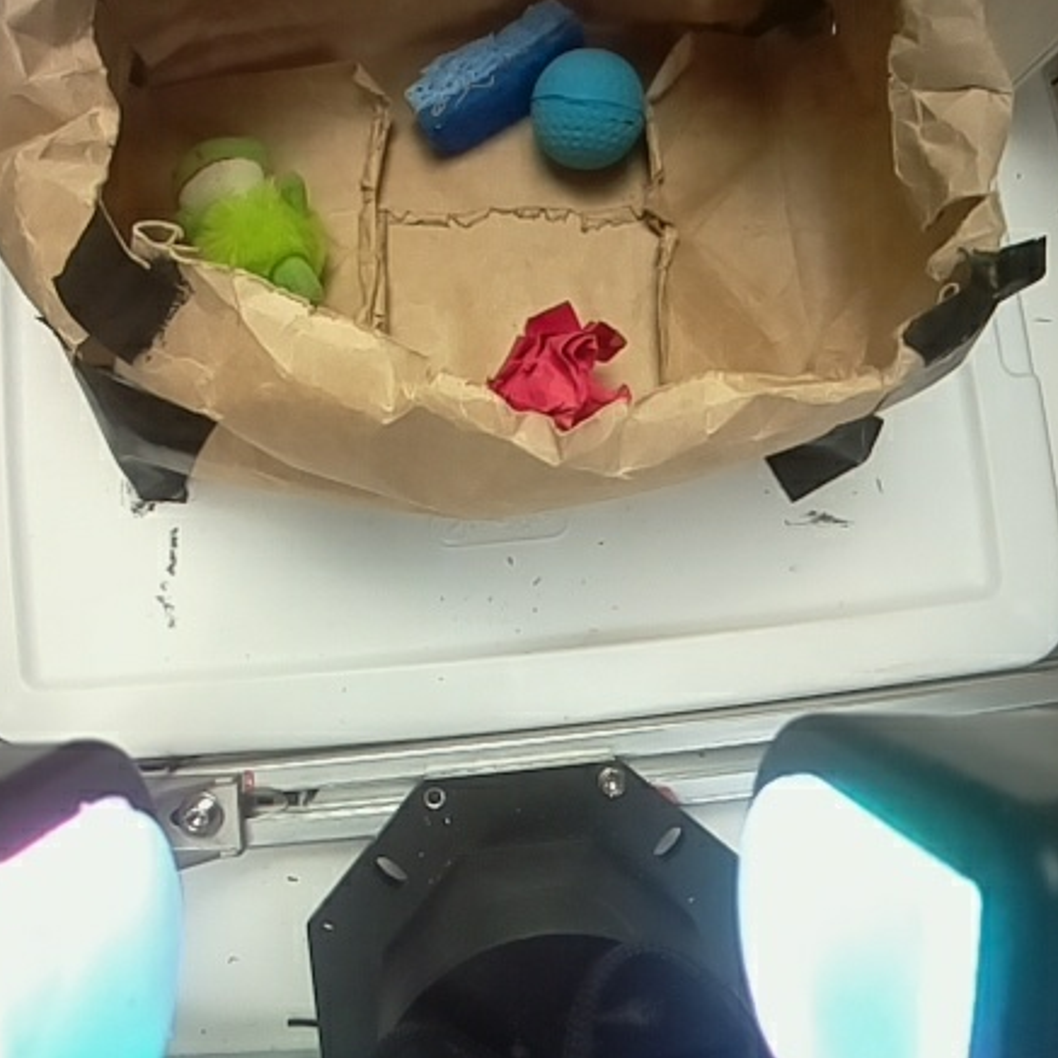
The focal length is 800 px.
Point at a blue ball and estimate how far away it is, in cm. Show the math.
Location: (591, 107)
Opposite edges: (588, 49), (588, 170)
Size in pixels = 170 - 49 = 121 px
Physical size ≈ 4.0 cm
Depth = focal length · physical size / size in pixels = 800 · 4.0 / 121 = 26.4 cm
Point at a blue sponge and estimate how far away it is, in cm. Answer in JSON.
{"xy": [499, 69], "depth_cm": 27.9}
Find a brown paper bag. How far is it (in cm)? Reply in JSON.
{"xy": [299, 415], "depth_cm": 18.0}
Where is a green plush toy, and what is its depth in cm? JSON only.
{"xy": [253, 216], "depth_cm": 26.9}
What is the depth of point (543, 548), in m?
0.289
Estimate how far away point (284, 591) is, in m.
0.291
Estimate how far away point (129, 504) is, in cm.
29.6
